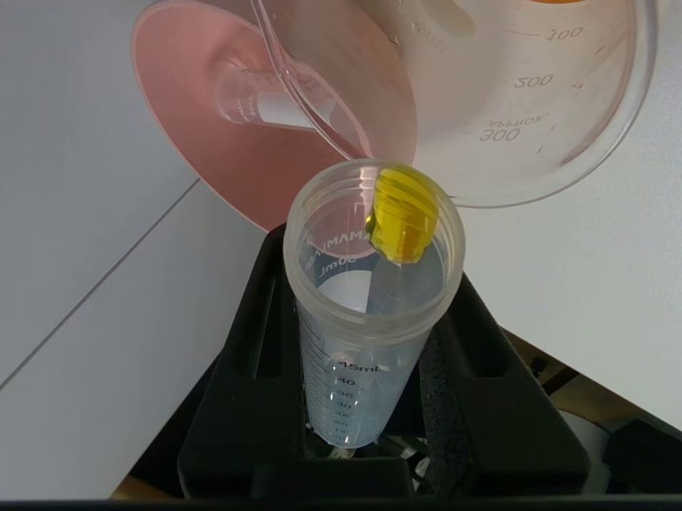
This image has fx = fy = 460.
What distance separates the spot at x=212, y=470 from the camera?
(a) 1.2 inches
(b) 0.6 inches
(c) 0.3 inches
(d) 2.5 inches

d

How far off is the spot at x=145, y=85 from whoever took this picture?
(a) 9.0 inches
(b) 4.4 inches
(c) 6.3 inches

a

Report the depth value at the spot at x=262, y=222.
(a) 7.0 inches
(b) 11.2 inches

b

